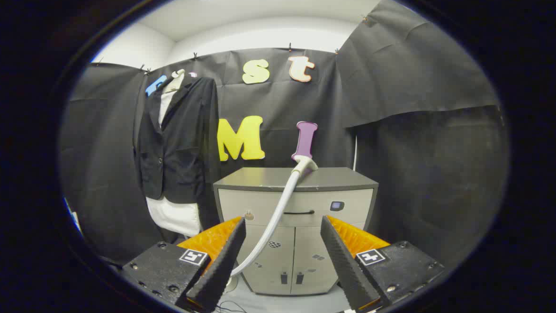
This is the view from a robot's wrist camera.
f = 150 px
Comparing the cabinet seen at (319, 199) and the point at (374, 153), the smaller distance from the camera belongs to the cabinet seen at (319, 199).
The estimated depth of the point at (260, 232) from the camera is 0.463 m.
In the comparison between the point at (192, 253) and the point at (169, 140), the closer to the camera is the point at (192, 253).
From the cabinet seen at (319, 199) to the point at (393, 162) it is 0.434 m.
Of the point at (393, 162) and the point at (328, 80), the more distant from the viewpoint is the point at (328, 80).
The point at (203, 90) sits 0.545 m from the camera.
